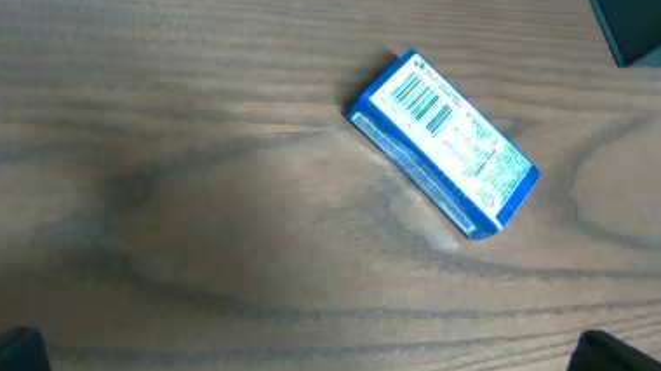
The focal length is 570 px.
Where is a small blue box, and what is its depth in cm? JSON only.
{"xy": [416, 117], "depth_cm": 22.5}
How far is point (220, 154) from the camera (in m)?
0.217
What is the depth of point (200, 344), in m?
0.190
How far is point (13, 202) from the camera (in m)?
0.188
